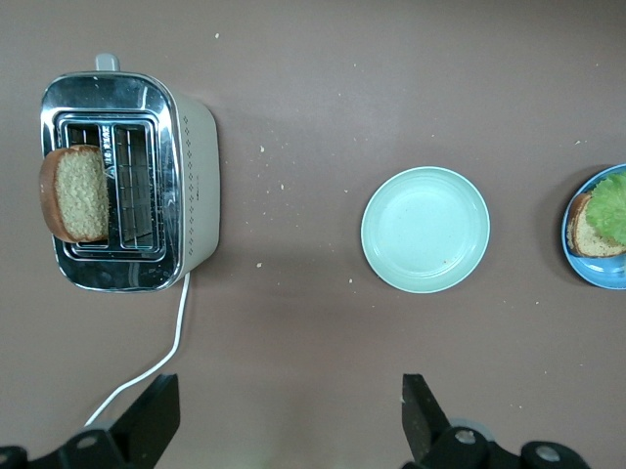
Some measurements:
Prompt: Which thirds line would the toaster have to cross the centre of the frame to reach: left or right?
Response: Right

Prompt: Which direction of camera yaw, left or right, would take the toaster farther from the middle of the image?
Response: Right

